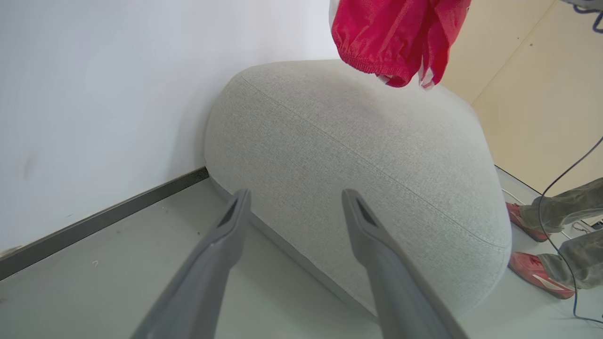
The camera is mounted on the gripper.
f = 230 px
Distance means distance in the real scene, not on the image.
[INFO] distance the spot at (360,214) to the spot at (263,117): 31 cm
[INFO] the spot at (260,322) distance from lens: 42 cm
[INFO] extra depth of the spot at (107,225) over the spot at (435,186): 13 cm
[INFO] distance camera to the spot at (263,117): 38 cm
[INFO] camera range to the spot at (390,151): 33 cm
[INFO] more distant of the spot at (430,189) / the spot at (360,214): the spot at (430,189)
